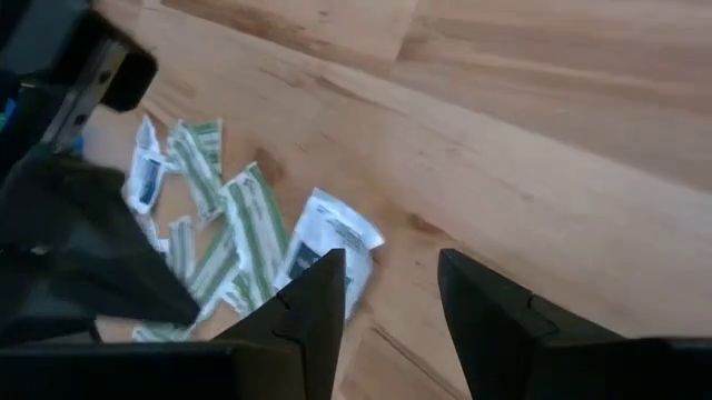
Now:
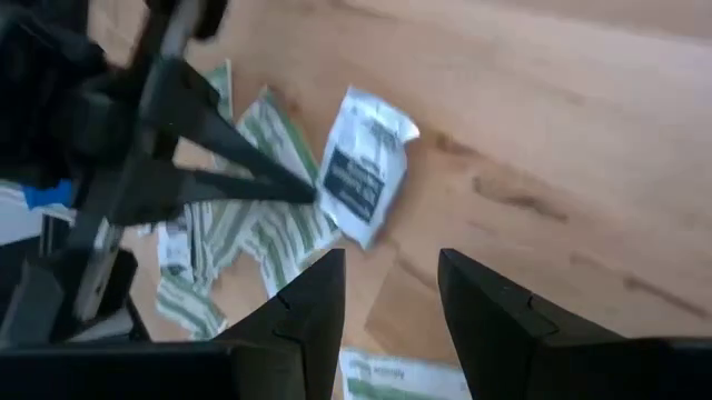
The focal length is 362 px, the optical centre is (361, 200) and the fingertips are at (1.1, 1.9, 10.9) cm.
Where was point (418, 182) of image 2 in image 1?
[393, 256]
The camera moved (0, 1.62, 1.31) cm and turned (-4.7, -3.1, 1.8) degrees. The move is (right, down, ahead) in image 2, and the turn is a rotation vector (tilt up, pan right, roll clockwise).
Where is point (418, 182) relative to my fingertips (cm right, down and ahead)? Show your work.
In image 1: (393, 256)
Lens distortion: small
With the camera's turn undone = (393, 256) rotated by (4.7, 3.1, -1.8) degrees = (414, 225)
Parallax in y = 225 - 182 = 43 px
Pixels from centre = 225 - 200 = 25 px
Depth = (focal length * move down - pixels from centre * move ahead) / parallax = (362 * 1.62 - 25 * 1.31) / 43 = (586.44 - 32.75) / 43 = 553.69 / 43 = 12.9 cm
Right of the camera = (x - centre x) * depth / focal length = (418 - 361) * 12.9 / 362 = 2.0 cm
Down from the camera = (y - centre y) * depth / focal length = (182 - 200) * 12.9 / 362 = -0.6 cm
Offset = (right, down, depth) - fingertips = (2.0, -0.6, 12.9) - (1.1, 1.9, 10.9) = (0.9, -2.5, 2.0) cm
Is that point where the fingertips would close? no
